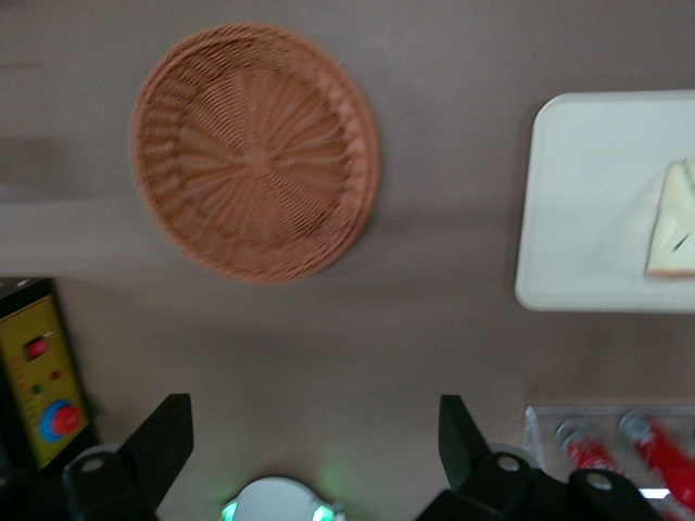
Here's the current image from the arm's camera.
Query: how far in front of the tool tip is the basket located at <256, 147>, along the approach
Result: Around 15.4 in.
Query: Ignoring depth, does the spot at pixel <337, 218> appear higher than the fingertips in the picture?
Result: Yes.
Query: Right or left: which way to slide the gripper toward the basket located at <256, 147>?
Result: Left.
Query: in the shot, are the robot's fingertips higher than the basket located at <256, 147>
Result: No.
